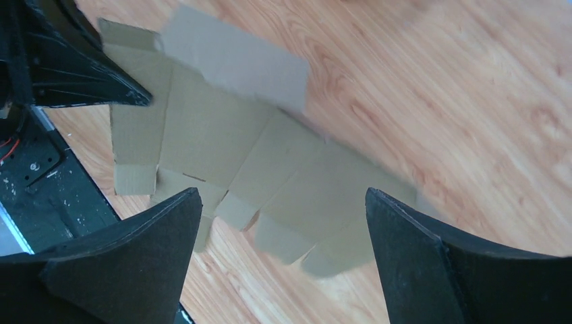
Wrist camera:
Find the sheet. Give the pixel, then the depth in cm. (222, 135), 29 cm
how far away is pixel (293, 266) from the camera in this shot 39 cm
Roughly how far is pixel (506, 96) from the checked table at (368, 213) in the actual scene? can't see any checked table
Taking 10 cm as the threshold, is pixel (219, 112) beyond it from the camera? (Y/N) Y
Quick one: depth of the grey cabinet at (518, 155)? not in frame
